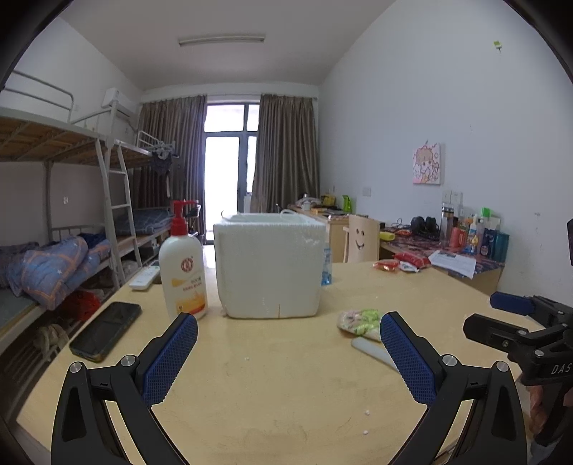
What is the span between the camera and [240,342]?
0.30m

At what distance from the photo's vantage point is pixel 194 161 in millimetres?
3318

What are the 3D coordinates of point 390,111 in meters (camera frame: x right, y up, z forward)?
(0.949, 1.284, 1.592)

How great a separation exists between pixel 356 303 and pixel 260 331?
0.679ft

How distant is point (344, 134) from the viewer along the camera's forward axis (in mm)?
2618

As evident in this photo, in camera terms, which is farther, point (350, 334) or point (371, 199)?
point (371, 199)

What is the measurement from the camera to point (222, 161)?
3.58 meters

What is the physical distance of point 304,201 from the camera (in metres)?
3.01

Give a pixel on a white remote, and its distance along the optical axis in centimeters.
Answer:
[144, 278], 44.3 centimeters

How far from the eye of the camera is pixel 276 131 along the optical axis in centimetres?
342.8

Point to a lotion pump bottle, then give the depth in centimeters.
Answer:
[183, 265], 30.6 centimeters

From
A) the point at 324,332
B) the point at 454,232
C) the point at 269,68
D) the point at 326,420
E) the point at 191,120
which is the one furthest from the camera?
the point at 191,120

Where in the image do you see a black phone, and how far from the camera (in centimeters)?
[106,331], 24.5 centimeters

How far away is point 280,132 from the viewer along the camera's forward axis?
345.8 centimetres

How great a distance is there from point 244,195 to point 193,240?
3642 millimetres

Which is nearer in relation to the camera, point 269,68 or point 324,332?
point 324,332

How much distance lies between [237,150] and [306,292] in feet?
12.56

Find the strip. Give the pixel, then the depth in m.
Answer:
(372,351), 0.272 m

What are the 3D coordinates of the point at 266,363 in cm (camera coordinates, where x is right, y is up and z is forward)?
(-2.7, -14.9, 26.1)

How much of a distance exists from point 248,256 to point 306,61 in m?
3.72

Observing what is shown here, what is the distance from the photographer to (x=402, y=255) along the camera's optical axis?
2.299 feet

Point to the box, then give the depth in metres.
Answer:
(269, 265), 0.340 metres
